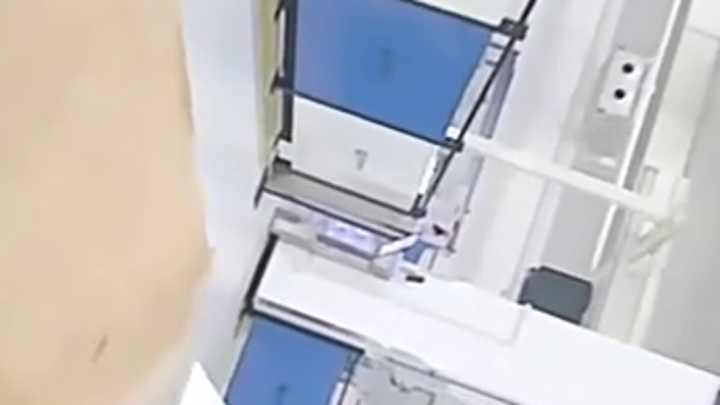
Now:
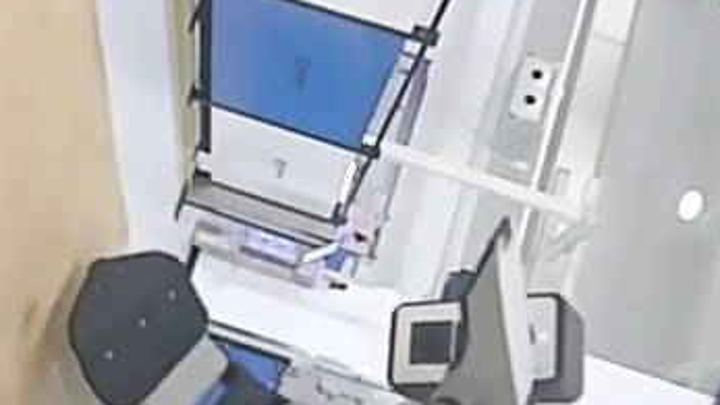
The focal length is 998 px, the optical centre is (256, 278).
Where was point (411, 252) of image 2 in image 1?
[491, 247]
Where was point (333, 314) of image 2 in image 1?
[408, 307]
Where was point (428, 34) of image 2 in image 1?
[517, 27]
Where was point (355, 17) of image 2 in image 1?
[443, 8]
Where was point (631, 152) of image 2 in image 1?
out of view
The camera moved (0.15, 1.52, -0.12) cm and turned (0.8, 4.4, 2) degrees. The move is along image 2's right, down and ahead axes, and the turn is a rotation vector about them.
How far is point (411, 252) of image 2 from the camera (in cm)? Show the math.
Same point in image 1: (491, 247)
Lens distortion: small
Corrected for the turn = (491, 247) rotated by (-0.8, -4.4, -2) degrees = (410, 255)
Shift in y = 255 - 252 = 3 px, too small to triangulate
Estimated depth: about 699.5 cm
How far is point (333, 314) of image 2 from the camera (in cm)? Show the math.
Same point in image 1: (408, 307)
Lens distortion: small
Corrected for the turn = (408, 307) rotated by (-0.8, -4.4, -2) degrees = (332, 317)
Shift in y = 317 - 314 = 3 px, too small to triangulate
Estimated depth: about 661.1 cm
